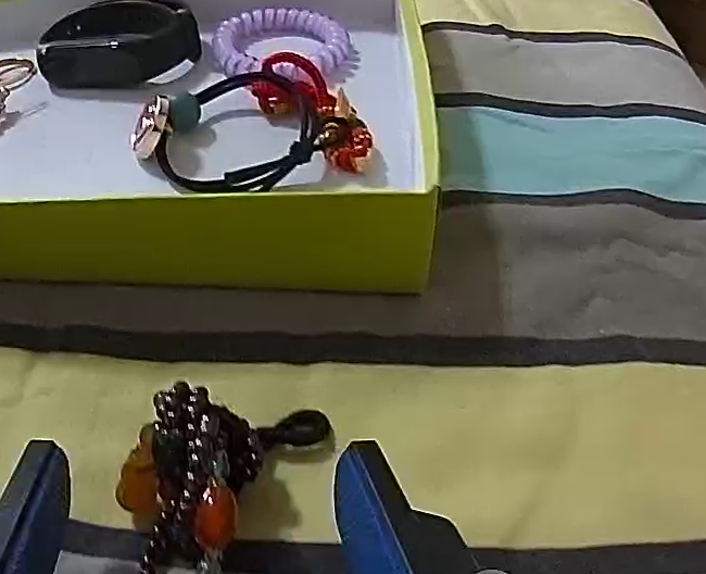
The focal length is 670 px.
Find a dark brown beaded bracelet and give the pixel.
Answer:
(190,490)

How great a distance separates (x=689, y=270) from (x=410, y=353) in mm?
88

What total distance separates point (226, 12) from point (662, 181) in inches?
7.09

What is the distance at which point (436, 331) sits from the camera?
163 millimetres

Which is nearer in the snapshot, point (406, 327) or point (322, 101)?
point (406, 327)

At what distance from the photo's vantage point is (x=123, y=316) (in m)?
0.17

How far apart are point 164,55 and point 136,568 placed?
0.581 ft

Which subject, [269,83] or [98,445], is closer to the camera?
[98,445]

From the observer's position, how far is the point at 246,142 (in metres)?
0.21

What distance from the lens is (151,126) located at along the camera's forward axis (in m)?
0.19

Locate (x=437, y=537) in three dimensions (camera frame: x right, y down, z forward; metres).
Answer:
(0.013, 0.035, 0.091)

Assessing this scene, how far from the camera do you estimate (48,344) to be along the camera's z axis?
159mm

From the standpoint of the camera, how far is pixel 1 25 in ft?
0.84

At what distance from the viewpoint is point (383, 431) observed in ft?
0.48

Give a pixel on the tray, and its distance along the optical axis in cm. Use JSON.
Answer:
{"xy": [72, 232], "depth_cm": 15.2}

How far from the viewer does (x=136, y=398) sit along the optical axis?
0.15 meters

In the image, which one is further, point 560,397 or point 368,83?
point 368,83

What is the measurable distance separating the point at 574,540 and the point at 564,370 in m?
0.04

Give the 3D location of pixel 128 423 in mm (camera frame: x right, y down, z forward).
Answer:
(-51, 32, 145)
